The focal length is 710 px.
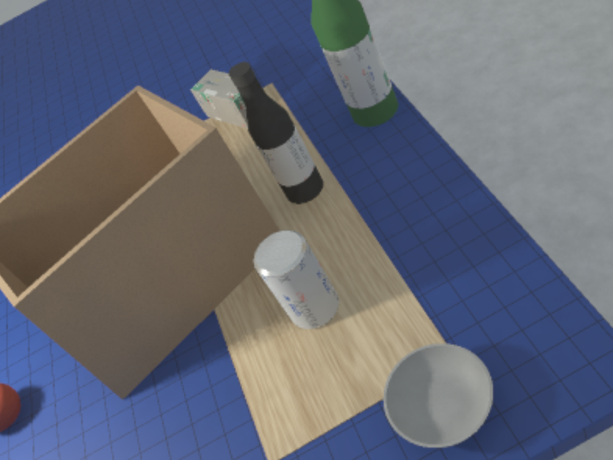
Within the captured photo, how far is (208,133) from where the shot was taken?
2.776ft

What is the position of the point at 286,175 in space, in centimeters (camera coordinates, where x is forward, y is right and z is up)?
(99.1, -2.9, 7.7)

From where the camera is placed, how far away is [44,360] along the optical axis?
1028mm

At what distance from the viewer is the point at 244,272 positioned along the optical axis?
97.6 centimetres

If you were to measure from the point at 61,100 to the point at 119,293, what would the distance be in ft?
2.63

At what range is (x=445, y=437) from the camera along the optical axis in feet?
2.40

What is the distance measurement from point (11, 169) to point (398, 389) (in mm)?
971

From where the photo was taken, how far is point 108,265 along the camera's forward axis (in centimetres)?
83.0

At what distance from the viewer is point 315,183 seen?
102.2 cm

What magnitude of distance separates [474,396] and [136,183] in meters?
0.57

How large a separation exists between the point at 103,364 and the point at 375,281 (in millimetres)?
349

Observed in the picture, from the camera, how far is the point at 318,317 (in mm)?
866

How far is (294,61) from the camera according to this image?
1.28 meters

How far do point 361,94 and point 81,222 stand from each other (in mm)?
442

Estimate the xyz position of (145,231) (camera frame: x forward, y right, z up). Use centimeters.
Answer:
(84.4, -19.0, -0.1)

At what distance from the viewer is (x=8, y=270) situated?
953mm

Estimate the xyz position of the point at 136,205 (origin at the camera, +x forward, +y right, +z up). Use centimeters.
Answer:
(82.0, -19.6, 2.9)
